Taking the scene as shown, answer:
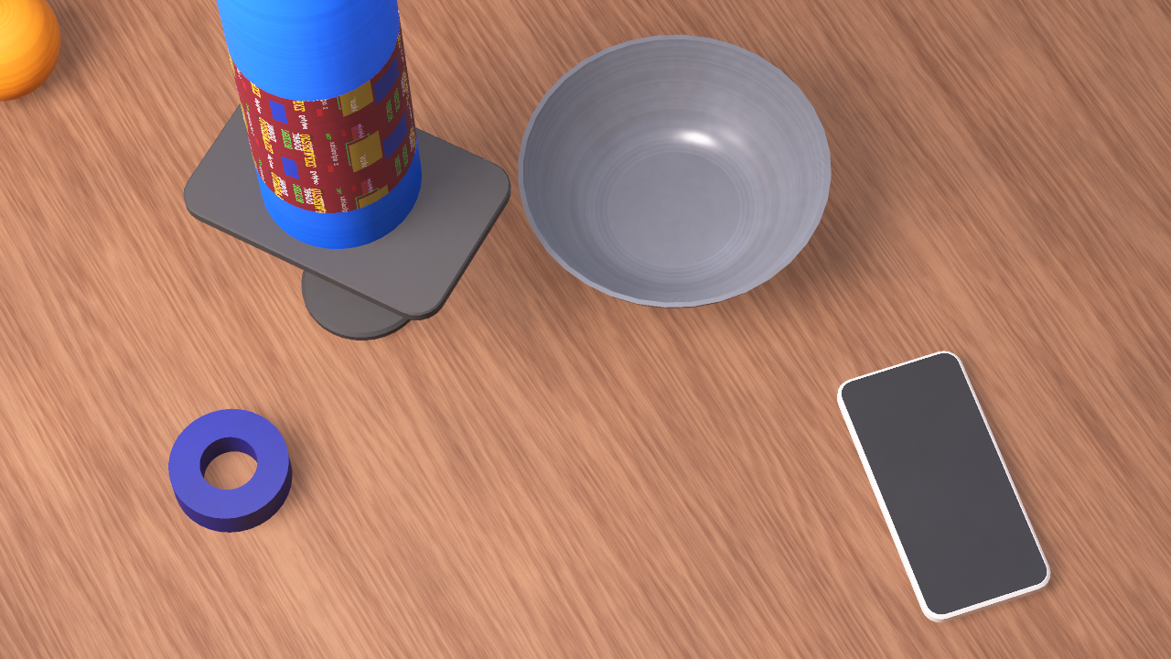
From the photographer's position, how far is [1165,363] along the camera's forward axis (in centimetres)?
191.8

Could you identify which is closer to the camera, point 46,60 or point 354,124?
point 354,124

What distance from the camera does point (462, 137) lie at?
78.64 inches

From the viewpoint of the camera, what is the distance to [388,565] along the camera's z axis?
1876 mm

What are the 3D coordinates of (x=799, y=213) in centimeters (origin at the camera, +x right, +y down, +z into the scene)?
(12.1, -6.6, 193.6)

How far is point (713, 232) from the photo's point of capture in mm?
1959

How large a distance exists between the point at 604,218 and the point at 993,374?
240 millimetres

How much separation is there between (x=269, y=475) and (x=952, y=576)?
37.8cm

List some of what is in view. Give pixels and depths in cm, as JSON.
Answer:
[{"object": "phone", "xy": [943, 487], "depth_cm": 187.8}]

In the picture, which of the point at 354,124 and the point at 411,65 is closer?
the point at 354,124

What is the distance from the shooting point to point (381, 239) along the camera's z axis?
1838 mm

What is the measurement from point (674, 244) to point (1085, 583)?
0.305 m

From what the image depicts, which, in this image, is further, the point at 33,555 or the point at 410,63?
the point at 410,63

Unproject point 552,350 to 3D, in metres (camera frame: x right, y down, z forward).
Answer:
(-0.019, 0.012, 1.933)

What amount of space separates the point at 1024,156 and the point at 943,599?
0.286 m

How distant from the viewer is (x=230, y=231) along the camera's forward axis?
6.052ft

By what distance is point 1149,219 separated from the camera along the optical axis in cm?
196.0

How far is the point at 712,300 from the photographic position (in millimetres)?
1886
